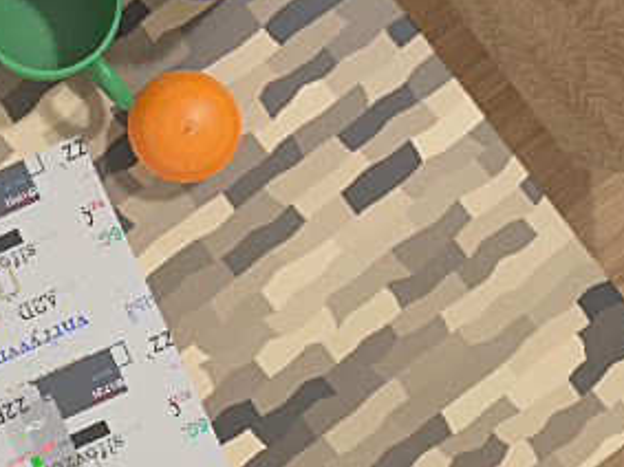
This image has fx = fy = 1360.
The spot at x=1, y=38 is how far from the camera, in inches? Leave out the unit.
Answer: 33.2
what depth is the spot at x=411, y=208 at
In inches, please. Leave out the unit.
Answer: 35.9
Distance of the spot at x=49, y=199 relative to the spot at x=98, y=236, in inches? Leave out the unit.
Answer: 1.6
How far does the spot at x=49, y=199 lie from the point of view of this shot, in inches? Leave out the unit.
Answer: 33.9
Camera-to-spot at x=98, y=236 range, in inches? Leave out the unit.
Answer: 34.3
